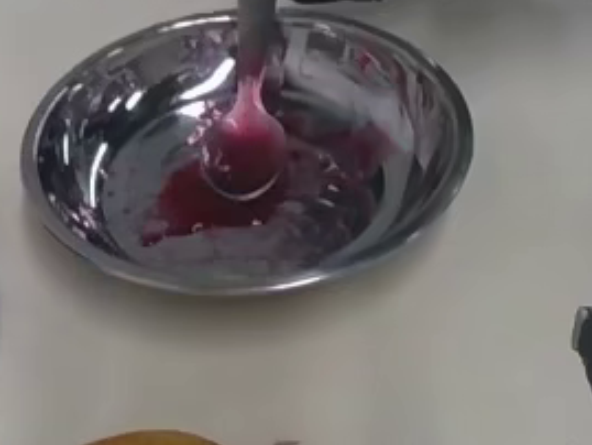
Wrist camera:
Input: What's the depth of the surface at (568, 25) in this frame?
[a] 359.2 cm [b] 35.4 cm [c] 76.7 cm [d] 165.9 cm
Output: b
Input: Less than 69 cm between the lens and the surface at (535, 124)?
[a] Yes [b] No
Output: a
Input: Of the two, the surface at (487, 69) and the surface at (458, 435), which is closest to the camera?
[a] the surface at (458, 435) [b] the surface at (487, 69)
Output: a
Input: Looking at this photo, is the surface at (298, 340) farther from the camera than the surface at (333, 31)?
[a] Yes [b] No
Output: b
Input: Can you tell how far the surface at (47, 188) is from the camera?
[a] 79.8 cm [b] 45.5 cm [c] 25.9 cm
Output: c
Input: Please estimate how far the surface at (458, 435) lies from the surface at (333, 31).
[a] 14.9 cm [b] 8.6 cm [c] 45.6 cm [d] 26.1 cm
Output: a
Input: Estimate the true distance between the surface at (487, 69) and the surface at (535, 124).
[a] 1.7 cm [b] 3.5 cm
Output: b
